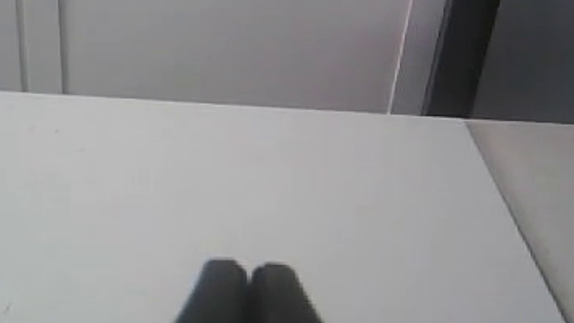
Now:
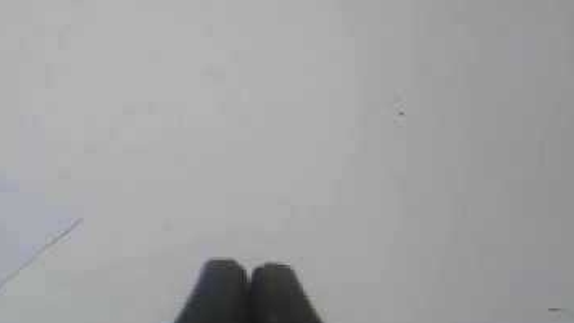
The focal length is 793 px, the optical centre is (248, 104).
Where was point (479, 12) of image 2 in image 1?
[422, 262]
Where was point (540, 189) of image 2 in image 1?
out of view
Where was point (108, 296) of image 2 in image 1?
out of view
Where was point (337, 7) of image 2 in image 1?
[308, 256]
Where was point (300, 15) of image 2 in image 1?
hidden
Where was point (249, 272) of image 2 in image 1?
on the gripper
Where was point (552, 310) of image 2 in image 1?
out of view
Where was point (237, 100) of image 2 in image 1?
out of view
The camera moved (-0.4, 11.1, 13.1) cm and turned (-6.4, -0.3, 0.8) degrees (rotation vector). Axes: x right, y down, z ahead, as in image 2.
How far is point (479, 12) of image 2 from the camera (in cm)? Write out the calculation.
In image 1: (422, 262)
Lens distortion: small
Without the rotation = (422, 262) rotated by (6.4, 0.3, -0.8) degrees = (425, 169)
Parallax in y = 169 - 12 = 157 px
Pixels from centre = 169 - 104 = 65 px
Depth = (focal length * move down - pixels from centre * move ahead) / parallax = (793 * 11.1 - 65 * 13.1) / 157 = (8802.3 - 851.5) / 157 = 7950.8 / 157 = 50.6 cm
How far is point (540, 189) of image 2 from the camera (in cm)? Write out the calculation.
In image 1: out of view, so can't triangulate
Depth ≈ 37.2 cm
